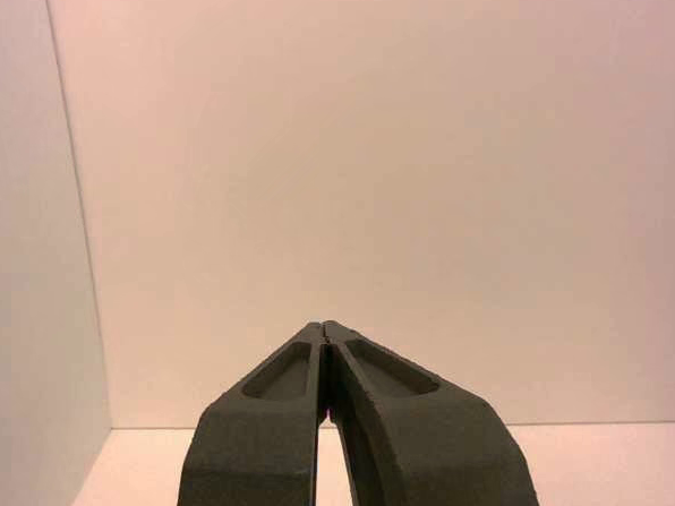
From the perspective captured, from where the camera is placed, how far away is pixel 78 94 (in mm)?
533

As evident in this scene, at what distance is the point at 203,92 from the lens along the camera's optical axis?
1.781ft

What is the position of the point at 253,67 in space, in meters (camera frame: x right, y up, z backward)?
(-0.095, 0.207, -0.538)

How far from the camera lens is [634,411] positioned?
725 millimetres

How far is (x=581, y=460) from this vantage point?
0.654 metres

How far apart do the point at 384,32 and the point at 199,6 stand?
0.660 ft

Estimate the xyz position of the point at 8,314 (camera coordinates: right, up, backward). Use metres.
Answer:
(-0.313, -0.058, -0.436)

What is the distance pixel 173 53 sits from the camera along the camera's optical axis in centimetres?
52.8

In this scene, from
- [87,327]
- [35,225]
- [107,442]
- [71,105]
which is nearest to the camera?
[35,225]

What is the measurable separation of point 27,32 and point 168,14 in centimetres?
14.4

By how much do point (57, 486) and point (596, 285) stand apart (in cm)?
69.3

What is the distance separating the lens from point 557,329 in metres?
0.673

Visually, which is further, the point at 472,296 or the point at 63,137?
the point at 472,296

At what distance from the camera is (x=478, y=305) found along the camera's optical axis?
65.3 cm

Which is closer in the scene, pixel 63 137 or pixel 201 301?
pixel 63 137

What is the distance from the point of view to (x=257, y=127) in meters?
0.560

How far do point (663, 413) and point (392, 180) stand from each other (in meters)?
0.520

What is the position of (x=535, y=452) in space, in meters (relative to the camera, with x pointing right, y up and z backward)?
(0.257, -0.262, -0.665)

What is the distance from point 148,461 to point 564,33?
28.13 inches

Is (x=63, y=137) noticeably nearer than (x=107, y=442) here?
Yes

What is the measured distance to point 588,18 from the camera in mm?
549

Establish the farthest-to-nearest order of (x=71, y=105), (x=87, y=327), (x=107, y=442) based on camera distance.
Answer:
(x=107, y=442)
(x=87, y=327)
(x=71, y=105)

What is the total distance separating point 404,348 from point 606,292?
0.265 metres
